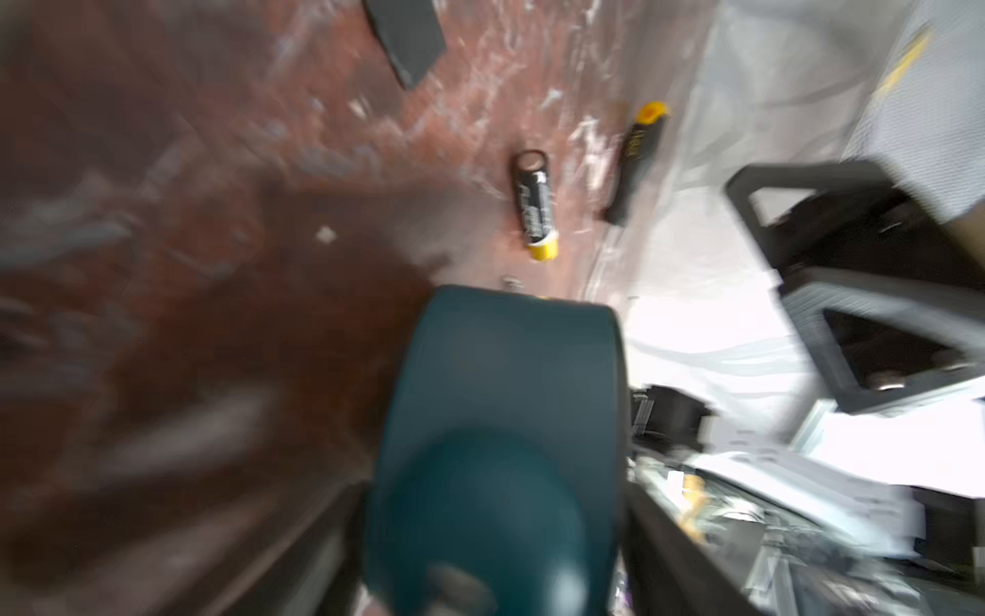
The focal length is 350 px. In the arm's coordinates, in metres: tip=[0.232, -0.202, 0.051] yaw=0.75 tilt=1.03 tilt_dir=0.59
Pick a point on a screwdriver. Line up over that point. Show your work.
Screwdriver: pixel (634, 160)
Where the gripper would land: (383, 433)
Offset right in the image ≈ 0.250 m
Offset up in the image ≈ 0.031 m
Image right, in the arm's axes = (cos(yaw), sin(yaw)) = (cos(0.75), sin(0.75)) = (0.732, 0.682)
Image up, in the arm's axes = (-sin(yaw), cos(yaw)) = (-0.682, 0.732)
Move = offset right · image right + offset up · image up = 0.250 · (0.732, 0.682) + 0.031 · (-0.682, 0.732) = (0.162, 0.193) m
New position = tip + move = (0.232, -0.202) + (0.162, 0.193) = (0.394, -0.009) m
Distance to move = √(0.162² + 0.193²) = 0.252 m
Lined up to begin with (within 0.02 m)? 0.252 ≥ 0.02, so no
